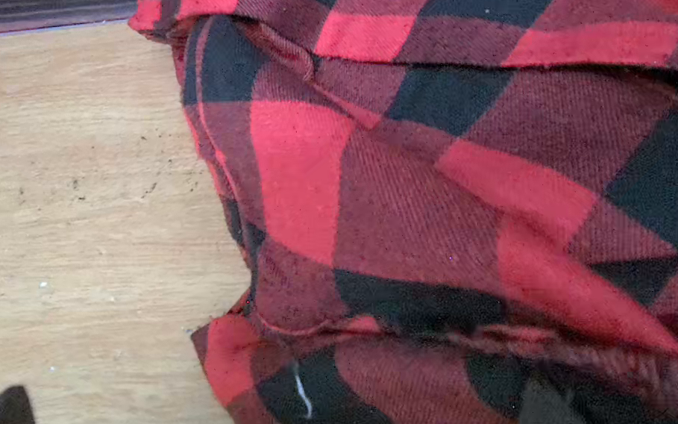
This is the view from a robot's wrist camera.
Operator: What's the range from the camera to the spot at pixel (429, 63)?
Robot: Estimated at 0.167 metres.
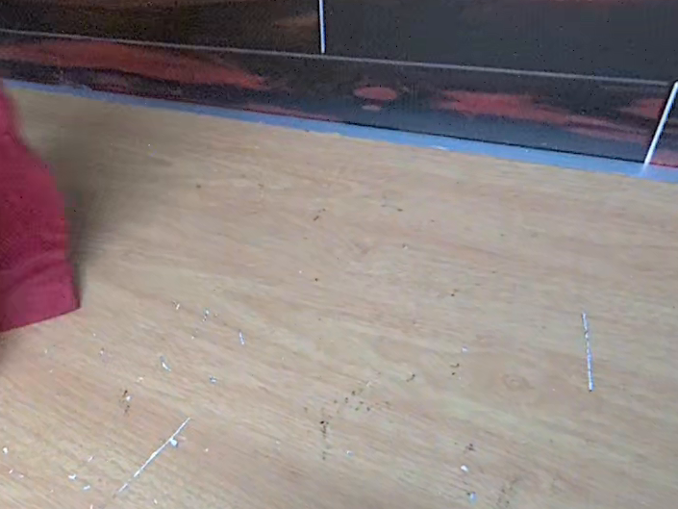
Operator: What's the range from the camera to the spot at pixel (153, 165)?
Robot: Estimated at 0.531 metres.
